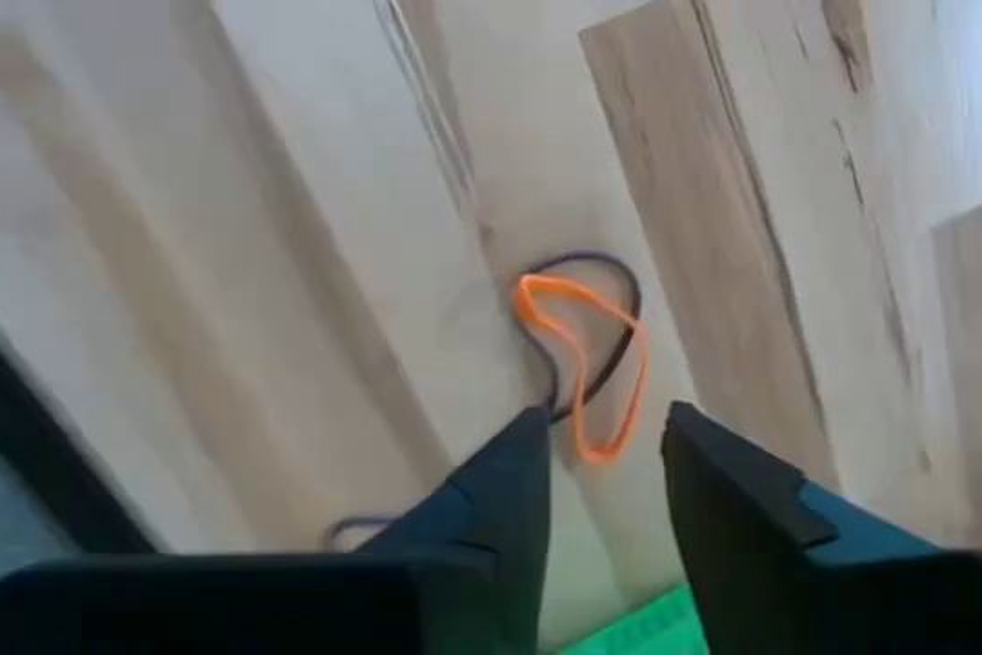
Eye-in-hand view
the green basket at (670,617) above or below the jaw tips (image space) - below
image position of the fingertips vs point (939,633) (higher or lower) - higher
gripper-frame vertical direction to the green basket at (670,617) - down
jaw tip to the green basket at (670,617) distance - 14.4 cm
